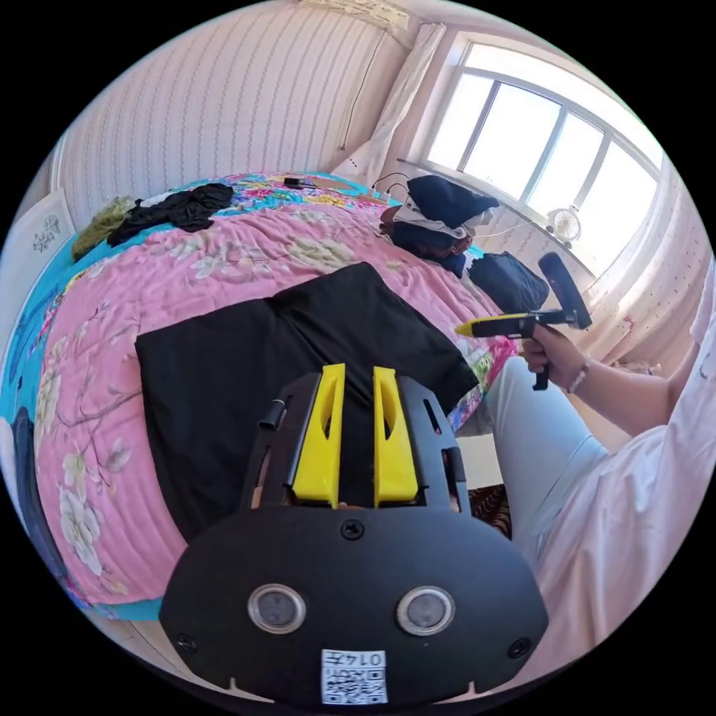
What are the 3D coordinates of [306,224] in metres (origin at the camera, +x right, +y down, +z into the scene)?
(-0.164, -0.427, 0.545)

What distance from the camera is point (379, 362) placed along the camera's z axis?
0.993 feet

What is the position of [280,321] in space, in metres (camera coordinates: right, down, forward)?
(-0.121, -0.067, 0.305)

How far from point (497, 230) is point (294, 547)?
183.6cm

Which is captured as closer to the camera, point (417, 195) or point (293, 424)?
point (293, 424)

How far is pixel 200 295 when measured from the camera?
11.92 inches

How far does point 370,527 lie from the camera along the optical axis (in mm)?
46

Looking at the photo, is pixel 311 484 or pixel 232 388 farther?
pixel 232 388

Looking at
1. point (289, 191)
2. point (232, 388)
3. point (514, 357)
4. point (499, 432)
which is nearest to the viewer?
point (232, 388)

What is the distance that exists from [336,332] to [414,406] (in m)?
0.247

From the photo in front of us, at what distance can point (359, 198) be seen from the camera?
97.9cm

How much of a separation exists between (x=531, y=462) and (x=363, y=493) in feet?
0.931

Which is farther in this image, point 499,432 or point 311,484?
point 499,432

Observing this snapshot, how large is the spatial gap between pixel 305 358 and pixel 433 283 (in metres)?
0.379

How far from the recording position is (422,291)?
17.75 inches

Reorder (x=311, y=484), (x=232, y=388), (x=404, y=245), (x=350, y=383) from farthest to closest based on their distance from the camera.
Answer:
1. (x=404, y=245)
2. (x=350, y=383)
3. (x=232, y=388)
4. (x=311, y=484)

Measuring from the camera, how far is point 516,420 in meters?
0.328

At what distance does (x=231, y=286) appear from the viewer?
0.338m

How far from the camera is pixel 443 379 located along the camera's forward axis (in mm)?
326

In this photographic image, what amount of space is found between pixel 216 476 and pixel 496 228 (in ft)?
6.188

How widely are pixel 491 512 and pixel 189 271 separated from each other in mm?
775

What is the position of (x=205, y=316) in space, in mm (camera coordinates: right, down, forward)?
(-227, -71, 254)

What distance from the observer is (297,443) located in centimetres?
7.4
